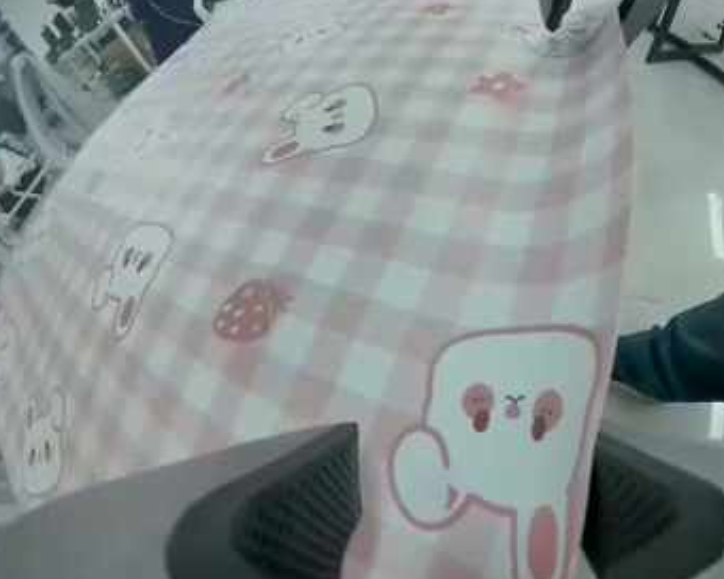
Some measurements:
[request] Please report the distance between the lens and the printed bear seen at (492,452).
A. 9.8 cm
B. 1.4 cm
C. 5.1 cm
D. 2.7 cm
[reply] A
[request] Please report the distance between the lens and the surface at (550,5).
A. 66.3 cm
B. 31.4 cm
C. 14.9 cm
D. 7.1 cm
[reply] C
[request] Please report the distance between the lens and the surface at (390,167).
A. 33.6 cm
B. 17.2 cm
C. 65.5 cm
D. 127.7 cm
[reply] B
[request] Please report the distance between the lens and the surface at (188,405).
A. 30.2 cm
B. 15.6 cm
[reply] B
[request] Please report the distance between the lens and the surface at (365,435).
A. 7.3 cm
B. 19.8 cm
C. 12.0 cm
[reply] C
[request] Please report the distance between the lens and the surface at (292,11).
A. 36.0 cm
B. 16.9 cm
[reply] A
